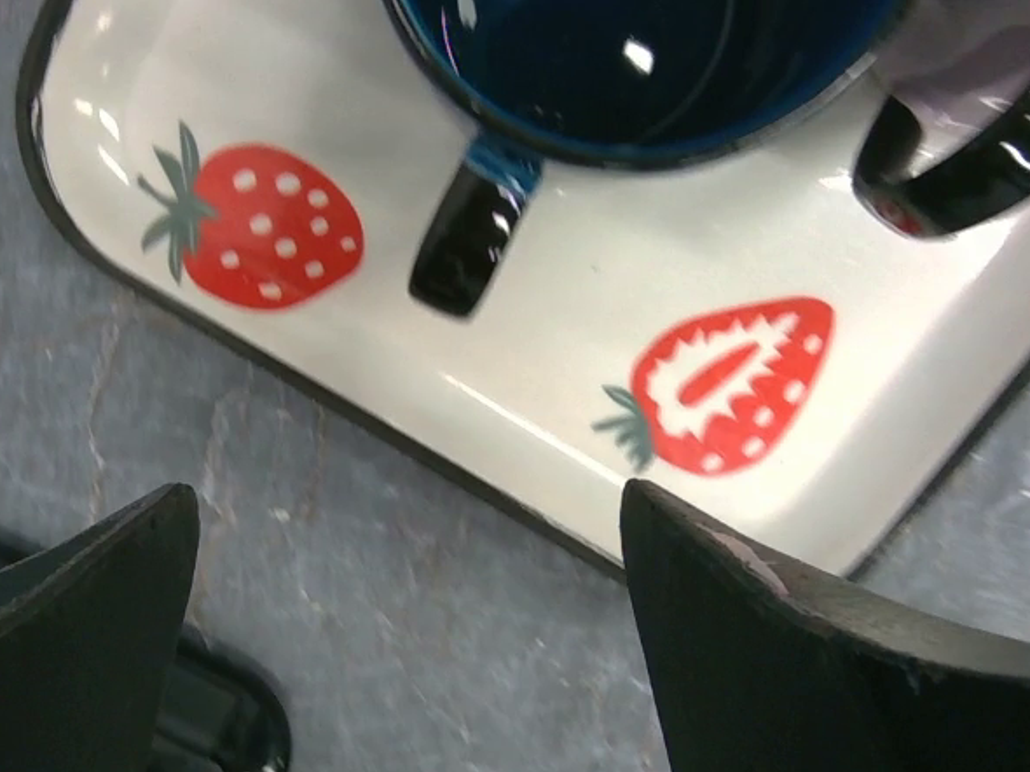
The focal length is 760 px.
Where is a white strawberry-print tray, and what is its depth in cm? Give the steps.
Location: (744, 350)
Opposite edges: (35, 184), (1013, 375)
Span in the image = √((1013 - 35)² + (375 - 184)²) = 996 px
True span ≈ 27.3 cm
Distance = focal length · true span / span in the image = 760 · 27.3 / 996 = 20.8 cm
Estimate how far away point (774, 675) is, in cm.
8.6
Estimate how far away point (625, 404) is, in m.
0.21
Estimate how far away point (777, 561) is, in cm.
10.1
